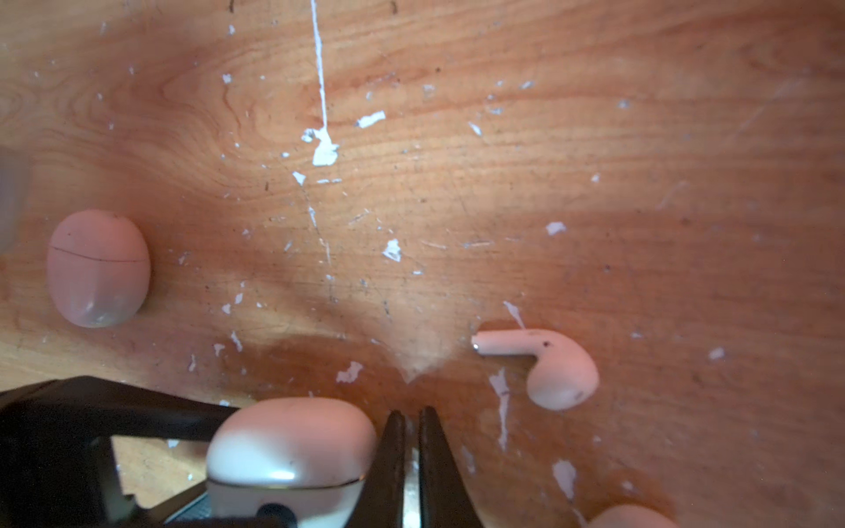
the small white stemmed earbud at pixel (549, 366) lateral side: Right.
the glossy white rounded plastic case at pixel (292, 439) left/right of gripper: Left.
